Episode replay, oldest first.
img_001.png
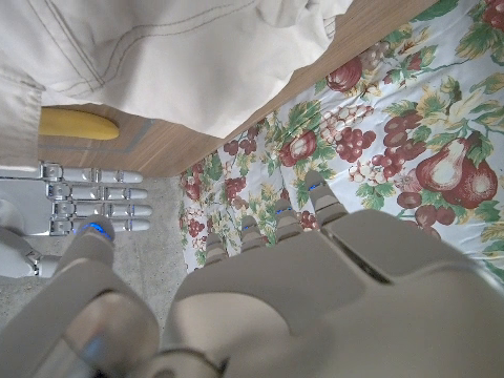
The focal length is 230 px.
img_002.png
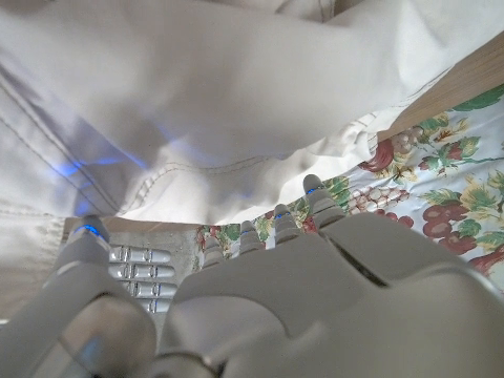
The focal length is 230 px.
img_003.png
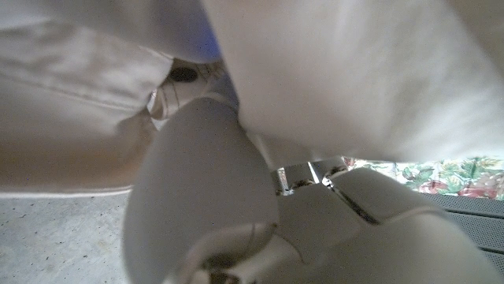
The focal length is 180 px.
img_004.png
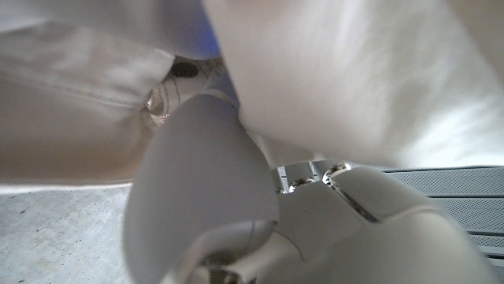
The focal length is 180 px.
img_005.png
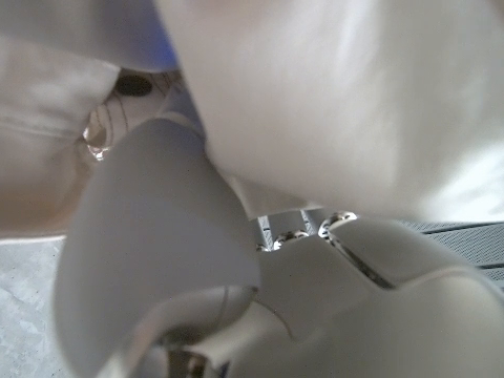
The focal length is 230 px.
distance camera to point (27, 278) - 0.695 meters.
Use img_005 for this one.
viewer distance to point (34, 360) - 0.668 meters.
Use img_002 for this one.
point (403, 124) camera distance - 0.396 meters.
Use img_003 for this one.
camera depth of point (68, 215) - 0.578 meters.
